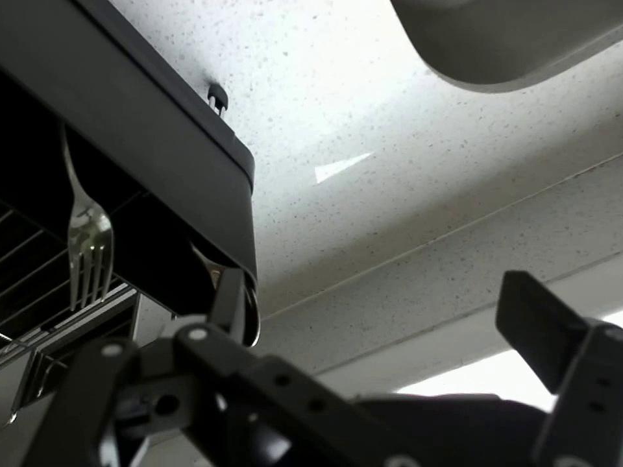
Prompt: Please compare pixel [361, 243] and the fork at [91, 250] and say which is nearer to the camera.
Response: the fork at [91, 250]

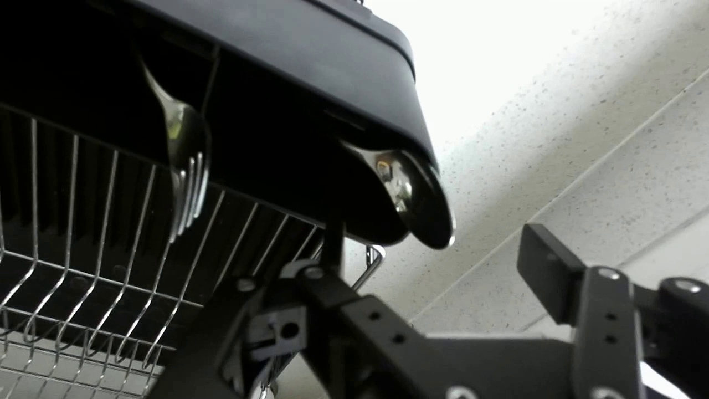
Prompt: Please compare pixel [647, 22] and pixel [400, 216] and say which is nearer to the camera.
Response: pixel [400, 216]

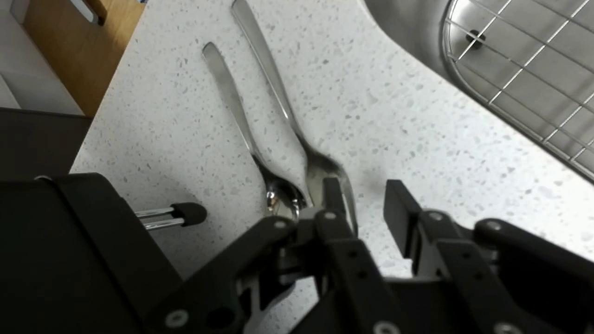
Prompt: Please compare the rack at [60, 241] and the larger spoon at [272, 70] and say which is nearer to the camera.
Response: the rack

